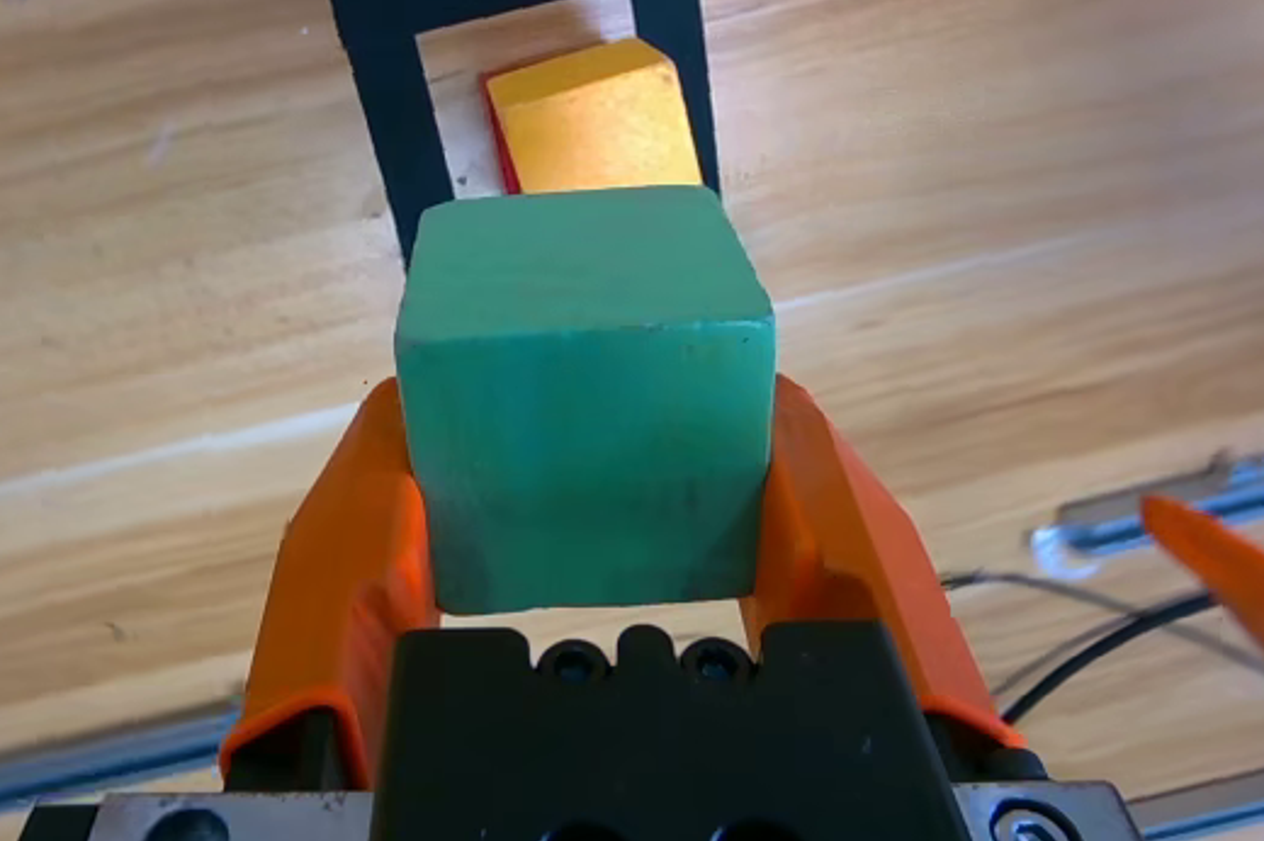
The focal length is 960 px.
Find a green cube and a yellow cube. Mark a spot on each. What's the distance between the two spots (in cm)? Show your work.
Green cube: pixel (584, 394), depth ≈ 10.7 cm
Yellow cube: pixel (596, 120), depth ≈ 20.5 cm
Difference in the image plane ≈ 5.5 cm
Depth difference = 20.5 - 10.7 = 9.8 cm
Total distance = √(difference in the image plane² + depth difference²) = √(5.5² + 9.8²) = 11.2 cm
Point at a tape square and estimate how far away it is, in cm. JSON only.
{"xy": [382, 91], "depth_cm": 27.6}
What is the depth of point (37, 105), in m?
0.27
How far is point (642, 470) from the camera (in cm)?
11.2
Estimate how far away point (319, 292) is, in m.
0.30
